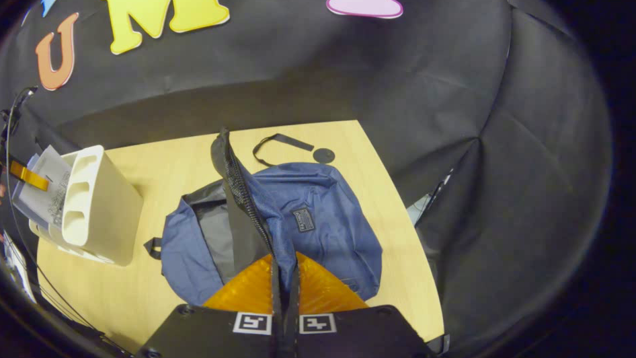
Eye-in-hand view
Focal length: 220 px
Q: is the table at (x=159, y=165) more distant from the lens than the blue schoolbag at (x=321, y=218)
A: yep
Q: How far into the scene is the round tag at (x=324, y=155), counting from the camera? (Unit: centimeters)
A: 57.8cm
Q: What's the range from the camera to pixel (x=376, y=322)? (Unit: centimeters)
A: 6.6cm
